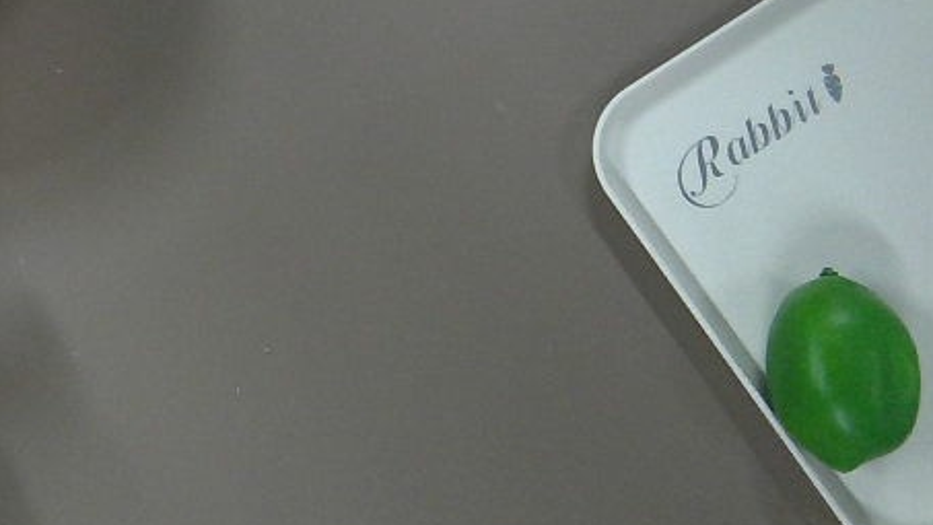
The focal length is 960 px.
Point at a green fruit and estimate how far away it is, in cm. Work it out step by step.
Location: (843, 355)
Endpoints: (785, 429), (897, 317)
Span in the image = sqrt((897 - 785)^2 + (429 - 317)^2) = 158 px
Physical span: about 6.0 cm
Depth = focal length * physical span / span in the image = 960 * 6.0 / 158 = 36.5 cm
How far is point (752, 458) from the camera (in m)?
0.392
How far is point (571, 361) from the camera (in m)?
0.411
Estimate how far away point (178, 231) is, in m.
0.450
